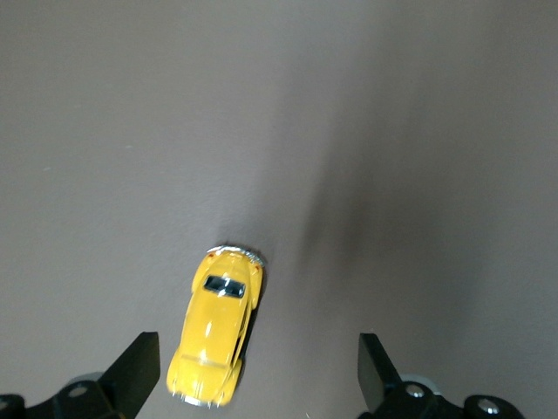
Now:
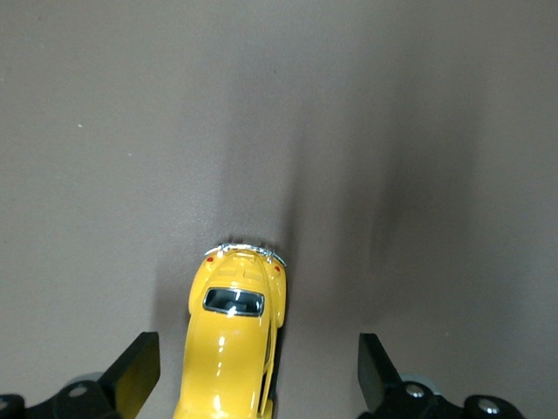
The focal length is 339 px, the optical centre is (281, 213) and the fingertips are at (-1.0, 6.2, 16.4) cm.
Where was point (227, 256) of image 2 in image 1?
[223, 254]
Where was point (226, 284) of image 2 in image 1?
[220, 273]
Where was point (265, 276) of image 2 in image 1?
[248, 272]
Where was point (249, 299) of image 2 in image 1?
[235, 286]
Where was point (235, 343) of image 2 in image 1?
[221, 315]
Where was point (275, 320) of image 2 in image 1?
[250, 303]
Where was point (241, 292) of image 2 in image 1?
[230, 281]
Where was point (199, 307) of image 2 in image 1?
[199, 288]
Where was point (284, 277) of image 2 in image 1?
[261, 274]
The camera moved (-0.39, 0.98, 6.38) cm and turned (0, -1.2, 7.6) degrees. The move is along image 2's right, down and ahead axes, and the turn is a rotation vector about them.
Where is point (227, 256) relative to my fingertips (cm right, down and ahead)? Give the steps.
Same point in image 1: (223, 254)
Lens distortion: small
With the camera's turn undone = (223, 254) rotated by (0, 1.2, -7.6) degrees = (236, 261)
Parallax in x = 236 - 227 = 9 px, too small to triangulate
Depth ~ 16.0 cm
Right of the camera = (x - centre x) * depth / focal length = (227 - 281) * 16.0 / 339 = -2.5 cm
Down from the camera = (y - centre y) * depth / focal length = (256 - 213) * 16.0 / 339 = 2.0 cm
From the fingertips = (right, down, depth) - fingertips = (-2.5, 2.0, 16.0) - (-1.0, 6.2, 16.4) = (-1.5, -4.2, -0.4) cm
Between the fingers? no
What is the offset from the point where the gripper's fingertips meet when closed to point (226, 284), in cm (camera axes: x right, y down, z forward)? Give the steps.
Same point in image 1: (220, 273)
Lens distortion: small
With the camera's turn undone = (220, 273) rotated by (0, 1.2, -7.6) degrees = (236, 280)
Parallax in x = 236 - 226 = 10 px
Pixels from centre = 236 - 281 = -45 px
Depth = (focal length * move right - pixels from centre * move ahead) / parallax = (339 * (-0.39) - (-45) * 6.38) / 10 = (-132.21 - (-287.1)) / 10 = 154.89 / 10 = 15.5 cm
Right of the camera = (x - centre x) * depth / focal length = (226 - 281) * 15.5 / 339 = -2.5 cm
Down from the camera = (y - centre y) * depth / focal length = (284 - 213) * 15.5 / 339 = 3.2 cm
From the fingertips = (right, down, depth) - fingertips = (-2.5, 3.2, 15.5) - (-1.0, 6.2, 16.4) = (-1.5, -3.0, -0.9) cm
Between the fingers? no
